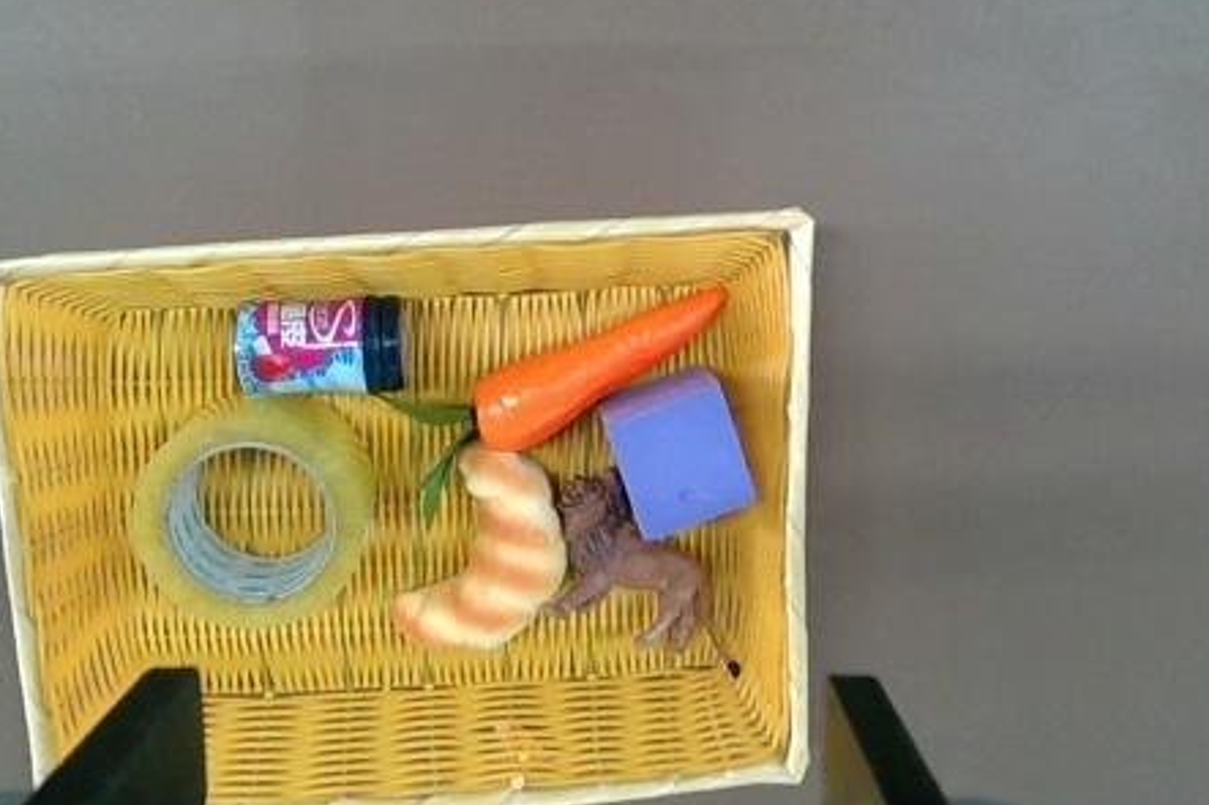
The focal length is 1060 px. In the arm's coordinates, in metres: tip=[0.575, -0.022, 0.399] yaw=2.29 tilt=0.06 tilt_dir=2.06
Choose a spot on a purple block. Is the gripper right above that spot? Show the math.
Purple block: pixel (669, 427)
Going straight down, the gripper lands at: (524, 333)
Offset right in the image ~ 0.070 m
Offset up in the image ~ -0.041 m
Image right, in the arm's axes = (cos(yaw), sin(yaw)) = (cos(2.29), sin(2.29)) = (-0.659, 0.752)
Image up, in the arm's axes = (-sin(yaw), cos(yaw)) = (-0.752, -0.659)
Move = offset right * image right + offset up * image up = 0.070 * (-0.659, 0.752) + (-0.041) * (-0.752, -0.659) = (-0.015, 0.080) m
Goal = tip + move = (0.575, -0.022) + (-0.015, 0.080) = (0.560, 0.058) m
Length of the move = sqrt((-0.015)**2 + 0.080**2) = 0.081 m
Lined up (within 0.02 m)? 0.081 >= 0.02, so no
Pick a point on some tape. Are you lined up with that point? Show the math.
Tape: pixel (233, 585)
Going straight down, the gripper lands at: (524, 333)
Offset right in the image ~ -0.148 m
Offset up in the image ~ -0.119 m
Image right, in the arm's axes = (cos(yaw), sin(yaw)) = (cos(2.29), sin(2.29)) = (-0.659, 0.752)
Image up, in the arm's axes = (-sin(yaw), cos(yaw)) = (-0.752, -0.659)
Move = offset right * image right + offset up * image up = -0.148 * (-0.659, 0.752) + (-0.119) * (-0.752, -0.659) = (0.187, -0.033) m
Goal = tip + move = (0.575, -0.022) + (0.187, -0.033) = (0.762, -0.055) m
Length of the move = sqrt(0.187**2 + (-0.033)**2) = 0.190 m
Lined up (within 0.02 m)? 0.190 >= 0.02, so no
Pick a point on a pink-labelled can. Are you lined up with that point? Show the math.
Pink-labelled can: pixel (342, 345)
Going straight down, the gripper lands at: (524, 333)
Offset right in the image ~ -0.086 m
Offset up in the image ~ 0.004 m
Image right, in the arm's axes = (cos(yaw), sin(yaw)) = (cos(2.29), sin(2.29)) = (-0.659, 0.752)
Image up, in the arm's axes = (-sin(yaw), cos(yaw)) = (-0.752, -0.659)
Move = offset right * image right + offset up * image up = -0.086 * (-0.659, 0.752) + 0.004 * (-0.752, -0.659) = (0.054, -0.067) m
Goal = tip + move = (0.575, -0.022) + (0.054, -0.067) = (0.629, -0.089) m
Length of the move = sqrt(0.054**2 + (-0.067)**2) = 0.086 m
Lined up (within 0.02 m)? 0.086 >= 0.02, so no
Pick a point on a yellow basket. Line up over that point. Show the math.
Yellow basket: pixel (334, 721)
Going straight down, the gripper lands at: (524, 333)
Offset right in the image ~ -0.107 m
Offset up in the image ~ -0.207 m
Image right, in the arm's axes = (cos(yaw), sin(yaw)) = (cos(2.29), sin(2.29)) = (-0.659, 0.752)
Image up, in the arm's axes = (-sin(yaw), cos(yaw)) = (-0.752, -0.659)
Move = offset right * image right + offset up * image up = -0.107 * (-0.659, 0.752) + (-0.207) * (-0.752, -0.659) = (0.226, 0.056) m
Goal = tip + move = (0.575, -0.022) + (0.226, 0.056) = (0.801, 0.034) m
Length of the move = sqrt(0.226**2 + 0.056**2) = 0.233 m
Lined up already (within 0.02 m)? 0.233 >= 0.02, so no
